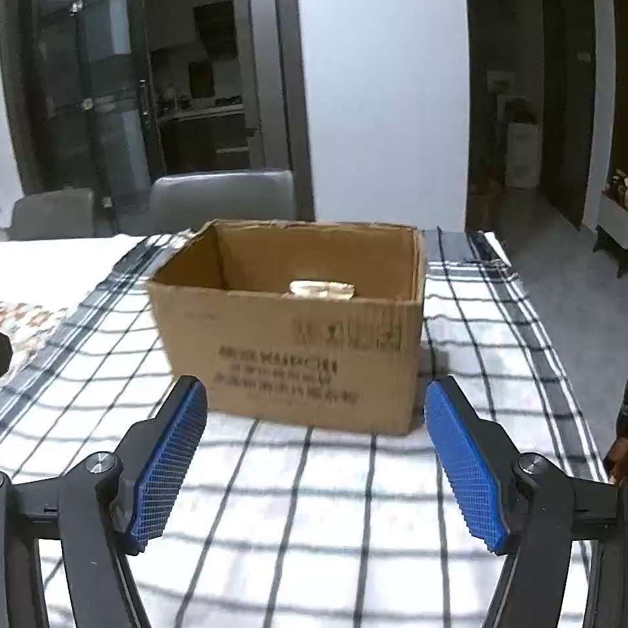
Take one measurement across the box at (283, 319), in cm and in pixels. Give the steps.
Real span ~ 20.4 cm
Edges: (275, 420), (291, 222)
Span in the image = sqrt((291 - 275)**2 + (420 - 222)**2) = 199 px
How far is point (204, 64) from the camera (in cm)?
344.7
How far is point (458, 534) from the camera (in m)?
0.255
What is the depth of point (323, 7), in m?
1.215
